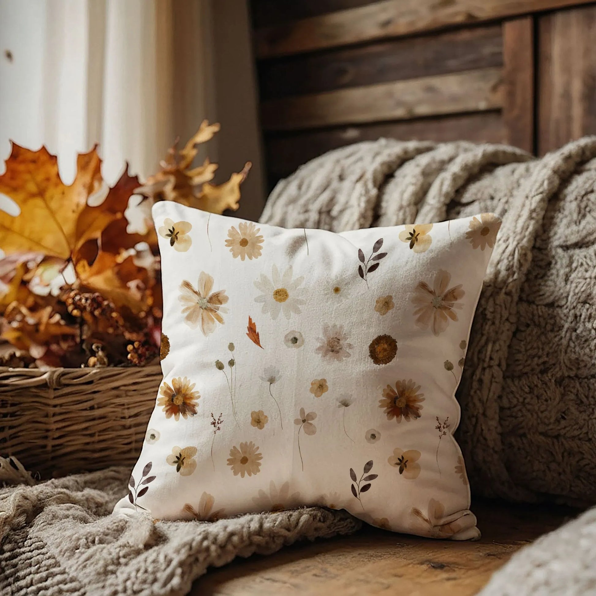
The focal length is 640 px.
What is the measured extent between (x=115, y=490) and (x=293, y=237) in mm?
410

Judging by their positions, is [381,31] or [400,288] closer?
[400,288]

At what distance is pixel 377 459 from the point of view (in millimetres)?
696

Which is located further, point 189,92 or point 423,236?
point 189,92

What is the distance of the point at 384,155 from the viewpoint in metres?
1.06

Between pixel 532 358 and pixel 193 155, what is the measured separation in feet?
2.03

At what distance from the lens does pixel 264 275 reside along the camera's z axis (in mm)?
744

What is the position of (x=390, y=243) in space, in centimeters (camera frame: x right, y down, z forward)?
(11, -6, 74)

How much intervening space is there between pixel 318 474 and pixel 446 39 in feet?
3.78

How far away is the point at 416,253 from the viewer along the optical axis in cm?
73

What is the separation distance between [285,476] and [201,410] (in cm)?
12

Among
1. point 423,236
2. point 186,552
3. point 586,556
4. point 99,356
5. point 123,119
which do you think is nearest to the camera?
point 586,556

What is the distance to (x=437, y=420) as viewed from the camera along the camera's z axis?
723mm

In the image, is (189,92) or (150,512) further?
(189,92)

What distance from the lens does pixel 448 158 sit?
1022 millimetres

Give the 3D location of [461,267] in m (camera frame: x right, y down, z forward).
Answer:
(0.18, -0.03, 0.73)

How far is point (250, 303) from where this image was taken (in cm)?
74

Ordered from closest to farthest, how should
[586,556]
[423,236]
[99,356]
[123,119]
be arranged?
[586,556] → [423,236] → [99,356] → [123,119]

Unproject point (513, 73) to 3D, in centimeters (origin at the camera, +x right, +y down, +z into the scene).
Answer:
(46, -48, 139)

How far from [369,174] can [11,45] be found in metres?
0.86

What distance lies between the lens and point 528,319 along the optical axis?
81cm

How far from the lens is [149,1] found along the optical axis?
56.2 inches

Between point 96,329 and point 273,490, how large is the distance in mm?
378
